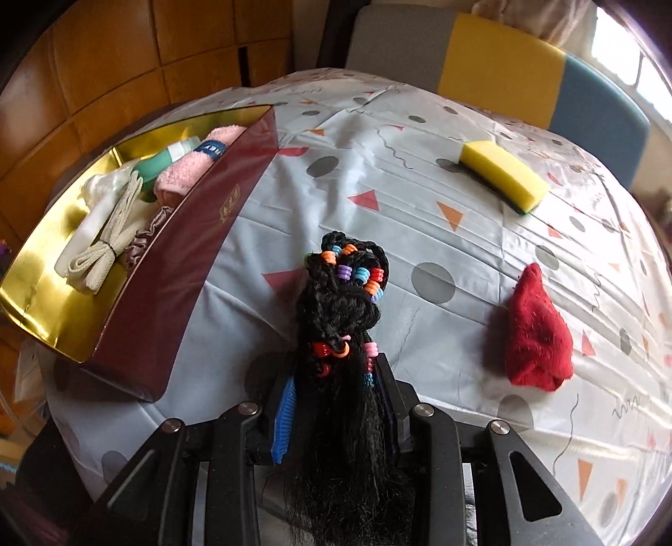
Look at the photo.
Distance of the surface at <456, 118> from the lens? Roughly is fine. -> Looks like 37 cm.
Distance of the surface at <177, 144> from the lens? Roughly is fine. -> Looks like 19 cm.
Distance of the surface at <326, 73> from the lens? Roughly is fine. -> Looks like 57 cm.
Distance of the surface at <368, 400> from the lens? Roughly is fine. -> Looks like 9 cm.
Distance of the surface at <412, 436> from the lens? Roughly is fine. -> Looks like 7 cm.
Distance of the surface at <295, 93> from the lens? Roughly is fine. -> Looks like 40 cm.
